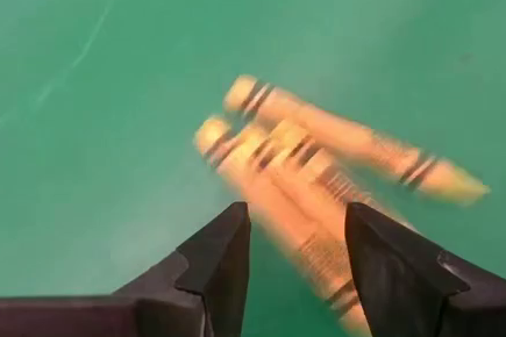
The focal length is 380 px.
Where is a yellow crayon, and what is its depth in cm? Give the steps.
Pixel: (423, 171)
Opposite edges: (230, 88), (480, 196)
Size in the image = sqrt((480 - 230)**2 + (196 - 88)**2) = 272 px
Real size ~ 10.5 cm
Distance = focal length * real size / size in the image = 380 * 10.5 / 272 = 14.7 cm
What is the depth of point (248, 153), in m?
0.137
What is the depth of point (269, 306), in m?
0.128
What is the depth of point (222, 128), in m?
0.145
